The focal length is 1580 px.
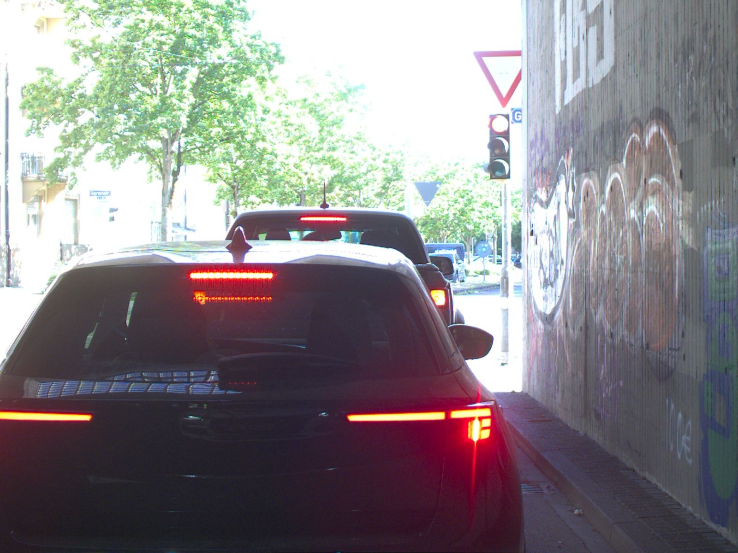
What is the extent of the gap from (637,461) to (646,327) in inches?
37.7

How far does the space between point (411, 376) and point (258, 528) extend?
0.62 metres

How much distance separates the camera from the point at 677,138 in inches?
357

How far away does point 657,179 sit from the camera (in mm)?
9636

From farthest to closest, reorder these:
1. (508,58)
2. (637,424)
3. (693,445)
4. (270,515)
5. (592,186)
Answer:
(508,58), (592,186), (637,424), (693,445), (270,515)

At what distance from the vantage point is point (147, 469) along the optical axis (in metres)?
4.31

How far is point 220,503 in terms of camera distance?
430 centimetres

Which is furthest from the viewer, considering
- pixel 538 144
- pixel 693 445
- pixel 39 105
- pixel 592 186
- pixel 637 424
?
pixel 39 105

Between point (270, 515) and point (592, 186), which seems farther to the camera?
point (592, 186)

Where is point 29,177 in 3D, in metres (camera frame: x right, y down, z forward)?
(-13.11, -3.80, 61.20)

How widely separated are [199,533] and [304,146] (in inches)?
2423

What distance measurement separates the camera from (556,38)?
1426cm

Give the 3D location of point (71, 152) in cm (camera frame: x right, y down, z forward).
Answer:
(-1104, -457, 5863)

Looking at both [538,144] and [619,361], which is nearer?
[619,361]

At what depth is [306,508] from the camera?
14.2 ft

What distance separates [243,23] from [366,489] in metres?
51.3

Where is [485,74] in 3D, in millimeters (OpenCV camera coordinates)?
(1457, -2505, 19710)

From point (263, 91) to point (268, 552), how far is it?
171 ft

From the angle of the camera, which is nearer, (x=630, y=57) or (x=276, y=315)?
(x=276, y=315)

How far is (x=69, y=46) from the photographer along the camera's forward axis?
65.0m

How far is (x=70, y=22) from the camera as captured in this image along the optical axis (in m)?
64.1

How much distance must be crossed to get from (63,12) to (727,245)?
5760 centimetres

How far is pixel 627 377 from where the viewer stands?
1067 centimetres
